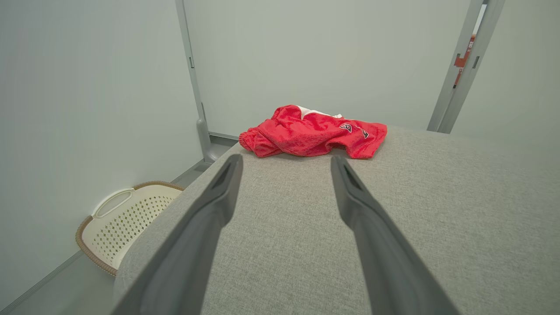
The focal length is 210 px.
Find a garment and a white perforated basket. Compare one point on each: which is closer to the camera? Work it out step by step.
Garment: at (302, 132), depth ≈ 34.8 cm
White perforated basket: at (111, 228), depth ≈ 55.6 cm
Compare the depths: 34.8 < 55.6
Closer: garment
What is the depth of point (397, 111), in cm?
74.9
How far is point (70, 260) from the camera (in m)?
0.49
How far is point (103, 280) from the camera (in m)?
0.53
